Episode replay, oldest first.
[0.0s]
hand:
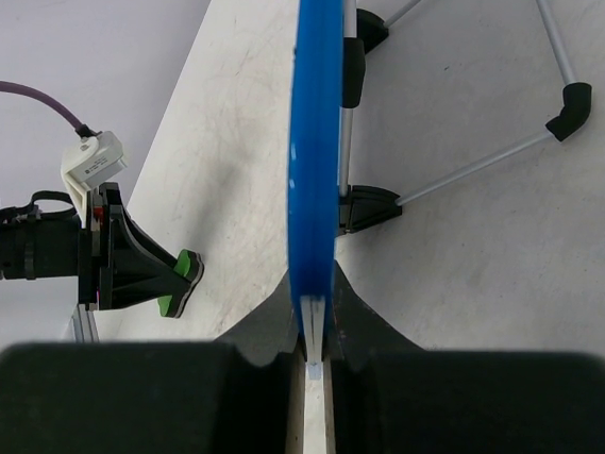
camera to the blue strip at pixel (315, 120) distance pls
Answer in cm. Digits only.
6.7
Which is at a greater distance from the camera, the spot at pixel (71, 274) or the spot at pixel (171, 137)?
spot at pixel (171, 137)
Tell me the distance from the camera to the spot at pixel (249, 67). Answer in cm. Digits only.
50.2
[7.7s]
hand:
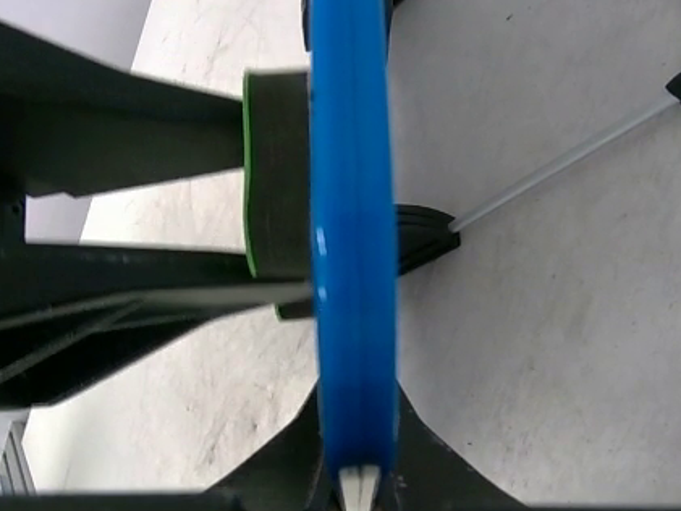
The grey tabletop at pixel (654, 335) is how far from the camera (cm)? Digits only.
17.9
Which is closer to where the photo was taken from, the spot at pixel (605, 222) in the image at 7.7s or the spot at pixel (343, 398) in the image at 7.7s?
spot at pixel (343, 398) in the image at 7.7s
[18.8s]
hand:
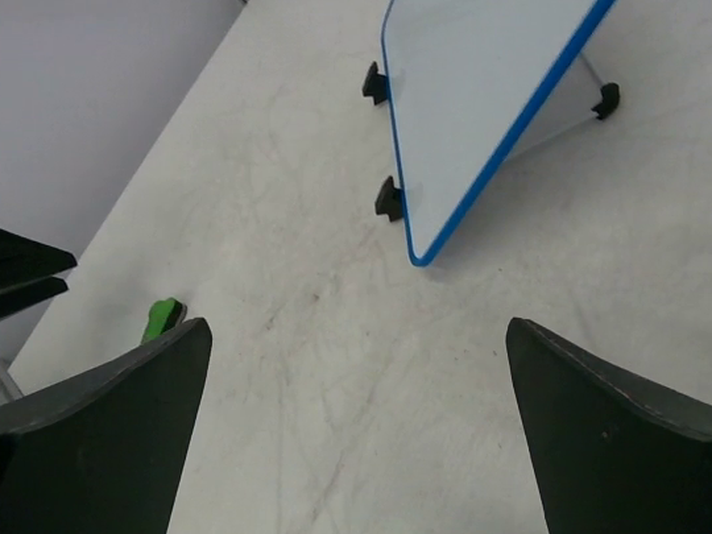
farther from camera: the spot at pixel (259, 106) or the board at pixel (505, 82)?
spot at pixel (259, 106)
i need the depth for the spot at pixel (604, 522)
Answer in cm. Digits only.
9.1
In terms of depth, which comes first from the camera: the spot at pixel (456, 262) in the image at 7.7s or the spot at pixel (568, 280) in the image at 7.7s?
spot at pixel (568, 280) in the image at 7.7s
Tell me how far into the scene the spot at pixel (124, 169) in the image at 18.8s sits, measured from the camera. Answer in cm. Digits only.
82.7
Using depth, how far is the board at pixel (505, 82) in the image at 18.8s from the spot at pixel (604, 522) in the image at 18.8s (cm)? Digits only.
21.9
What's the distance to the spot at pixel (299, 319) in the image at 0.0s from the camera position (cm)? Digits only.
8.6
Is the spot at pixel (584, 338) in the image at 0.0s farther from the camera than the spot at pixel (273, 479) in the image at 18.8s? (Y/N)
N
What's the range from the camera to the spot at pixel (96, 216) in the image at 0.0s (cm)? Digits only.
35.6
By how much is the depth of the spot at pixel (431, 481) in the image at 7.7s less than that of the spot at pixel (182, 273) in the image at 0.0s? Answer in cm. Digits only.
35.2
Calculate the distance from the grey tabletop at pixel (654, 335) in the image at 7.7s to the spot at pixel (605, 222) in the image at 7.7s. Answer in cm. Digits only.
4.2
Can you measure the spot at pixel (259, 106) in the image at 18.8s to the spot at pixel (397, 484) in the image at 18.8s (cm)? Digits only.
50.2
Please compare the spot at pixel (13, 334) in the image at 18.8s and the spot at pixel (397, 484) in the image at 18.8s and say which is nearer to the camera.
spot at pixel (397, 484) in the image at 18.8s
